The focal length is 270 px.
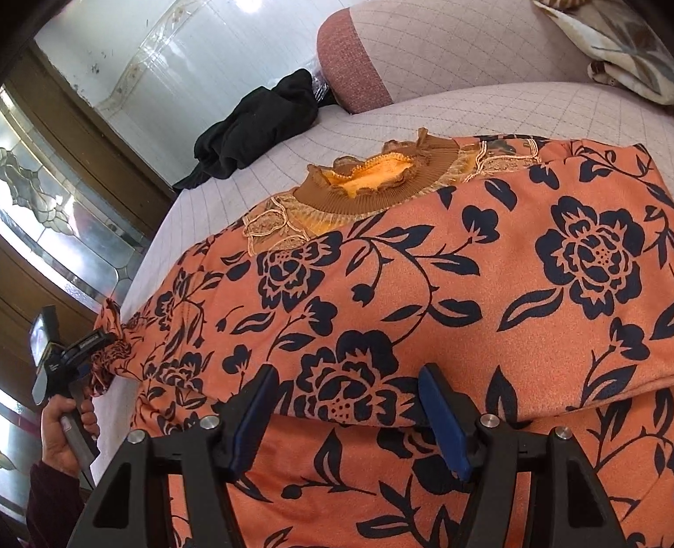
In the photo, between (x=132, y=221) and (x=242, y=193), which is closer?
(x=242, y=193)

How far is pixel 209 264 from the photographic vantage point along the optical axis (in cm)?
27.4

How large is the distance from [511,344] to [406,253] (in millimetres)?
72

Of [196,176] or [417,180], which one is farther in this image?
[196,176]

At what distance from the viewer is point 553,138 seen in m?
0.158

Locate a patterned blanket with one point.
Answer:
[613,51]

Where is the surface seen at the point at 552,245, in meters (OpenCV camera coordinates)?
(0.107, -0.017, 0.103)

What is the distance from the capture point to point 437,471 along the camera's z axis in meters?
0.086

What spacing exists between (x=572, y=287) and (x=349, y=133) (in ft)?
1.110

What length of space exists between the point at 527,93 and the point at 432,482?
41.2cm

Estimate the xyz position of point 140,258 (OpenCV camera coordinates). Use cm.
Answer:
(-75.1, -7.4, 84.2)

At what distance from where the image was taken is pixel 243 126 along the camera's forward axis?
414 mm

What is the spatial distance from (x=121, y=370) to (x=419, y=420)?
1.081 ft

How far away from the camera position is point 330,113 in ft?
1.500

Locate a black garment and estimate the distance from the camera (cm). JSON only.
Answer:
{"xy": [258, 127], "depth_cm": 40.5}

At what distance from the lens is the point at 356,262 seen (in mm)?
155

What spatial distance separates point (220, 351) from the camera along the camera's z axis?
18.8 cm

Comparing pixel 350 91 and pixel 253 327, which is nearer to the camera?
pixel 253 327

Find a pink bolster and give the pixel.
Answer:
(410, 43)

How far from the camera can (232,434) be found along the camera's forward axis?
0.065 m
